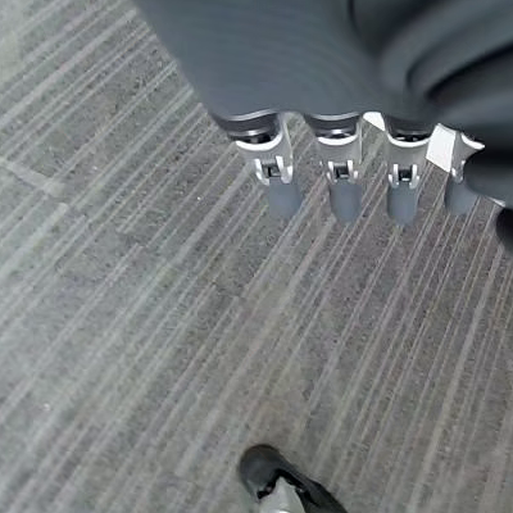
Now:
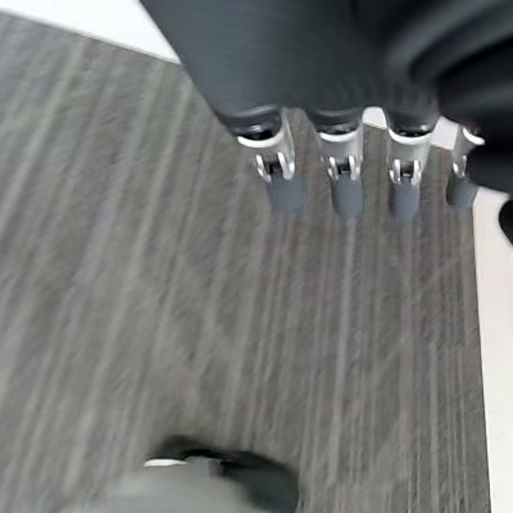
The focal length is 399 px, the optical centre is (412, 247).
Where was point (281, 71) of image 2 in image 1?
on the gripper
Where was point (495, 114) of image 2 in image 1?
on the gripper
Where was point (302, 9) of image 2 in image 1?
on the gripper
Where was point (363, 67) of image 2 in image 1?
on the gripper
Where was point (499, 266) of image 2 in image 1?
out of view
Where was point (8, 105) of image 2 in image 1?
hidden
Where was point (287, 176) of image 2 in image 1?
on the gripper
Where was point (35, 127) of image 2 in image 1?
hidden
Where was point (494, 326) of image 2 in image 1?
out of view
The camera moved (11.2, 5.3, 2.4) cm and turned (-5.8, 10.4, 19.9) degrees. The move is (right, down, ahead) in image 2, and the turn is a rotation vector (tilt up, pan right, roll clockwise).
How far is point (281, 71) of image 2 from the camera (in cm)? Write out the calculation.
Match in image 1: it moves with the camera, so can't triangulate
Estimated depth ~ 8.0 cm
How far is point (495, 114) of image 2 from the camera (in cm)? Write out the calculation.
Match in image 1: it moves with the camera, so can't triangulate
Estimated depth ~ 6.3 cm
